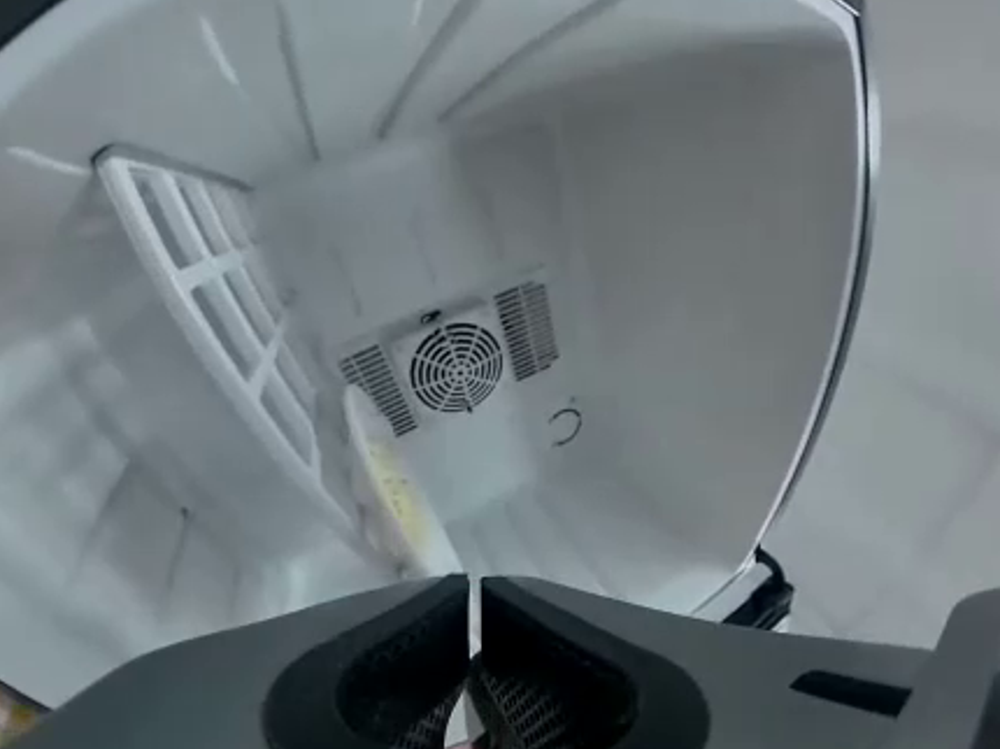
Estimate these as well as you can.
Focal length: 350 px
<question>Before the grasp: does the round fan grille fit within a 200 mm grip aperture?</question>
<answer>Yep.</answer>
<question>What's the depth of the round fan grille in this frame?</question>
<answer>287 mm.</answer>
